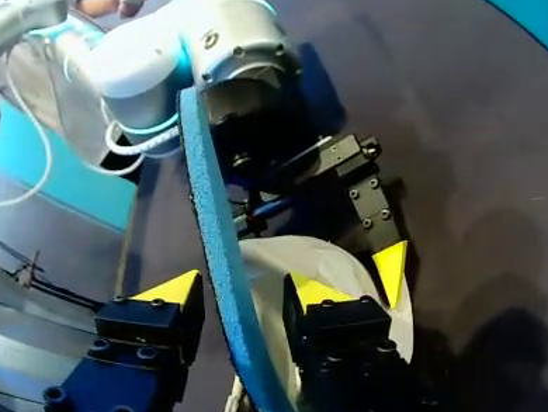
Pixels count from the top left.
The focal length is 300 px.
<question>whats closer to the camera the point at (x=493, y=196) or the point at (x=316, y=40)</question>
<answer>I'd say the point at (x=493, y=196).</answer>
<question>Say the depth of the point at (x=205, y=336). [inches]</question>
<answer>11.4 in or so.</answer>
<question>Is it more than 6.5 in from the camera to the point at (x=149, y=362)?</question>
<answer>Nope.</answer>
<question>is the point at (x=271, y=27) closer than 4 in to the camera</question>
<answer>Nope.</answer>
